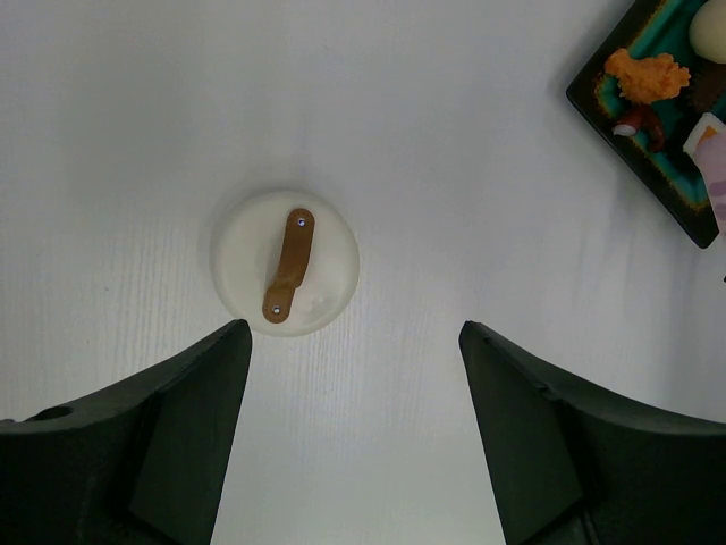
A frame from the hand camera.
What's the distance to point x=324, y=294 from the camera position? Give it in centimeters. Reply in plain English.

It's 32.2 cm away.

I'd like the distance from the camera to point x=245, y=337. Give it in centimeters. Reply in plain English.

I'd say 14.4 cm.

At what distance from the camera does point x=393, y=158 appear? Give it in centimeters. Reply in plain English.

The depth is 34.2 cm.

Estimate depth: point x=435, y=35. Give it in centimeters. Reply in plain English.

Estimated at 33.7 cm.

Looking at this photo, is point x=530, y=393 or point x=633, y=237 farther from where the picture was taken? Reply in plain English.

Point x=633, y=237, I'd say.

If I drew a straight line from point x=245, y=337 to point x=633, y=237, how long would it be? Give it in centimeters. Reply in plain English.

Best guess: 39.2 cm.

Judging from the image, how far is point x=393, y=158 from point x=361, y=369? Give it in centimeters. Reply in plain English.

~16.9 cm

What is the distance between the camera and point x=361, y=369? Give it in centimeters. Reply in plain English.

The camera is 35.9 cm from point x=361, y=369.

